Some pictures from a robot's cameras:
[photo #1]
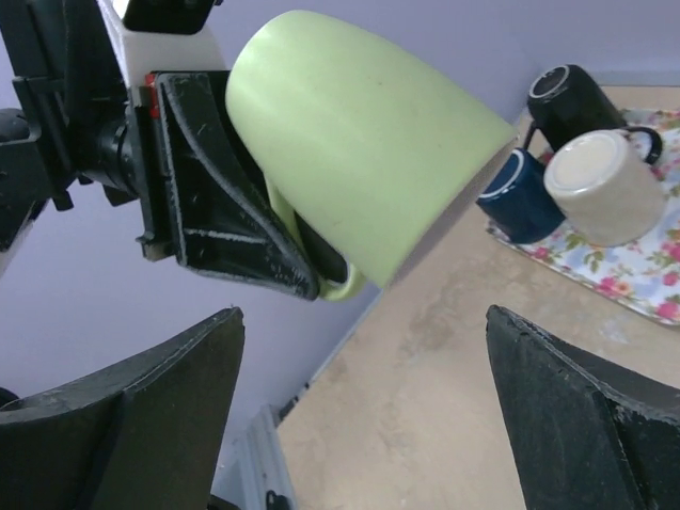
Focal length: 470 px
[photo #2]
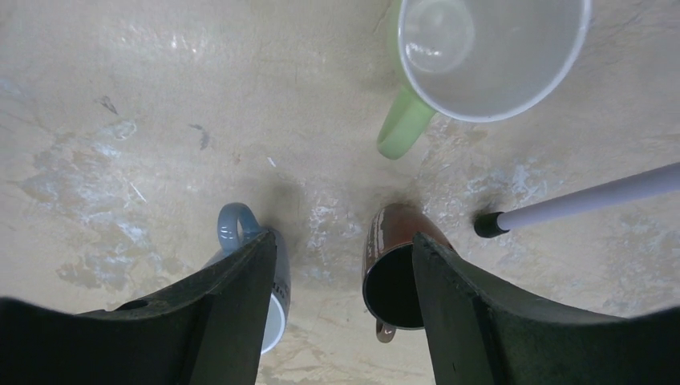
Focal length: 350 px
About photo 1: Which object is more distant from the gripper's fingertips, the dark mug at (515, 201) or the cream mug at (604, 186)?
the dark mug

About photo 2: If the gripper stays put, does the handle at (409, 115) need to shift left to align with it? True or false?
true

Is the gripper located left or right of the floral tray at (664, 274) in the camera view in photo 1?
left

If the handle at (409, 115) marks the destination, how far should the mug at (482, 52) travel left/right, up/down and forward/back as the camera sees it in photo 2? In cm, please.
6 centimetres to the left, 6 centimetres down, 6 centimetres back

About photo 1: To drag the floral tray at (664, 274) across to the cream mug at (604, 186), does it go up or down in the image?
up

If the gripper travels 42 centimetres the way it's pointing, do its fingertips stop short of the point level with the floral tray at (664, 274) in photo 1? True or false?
false

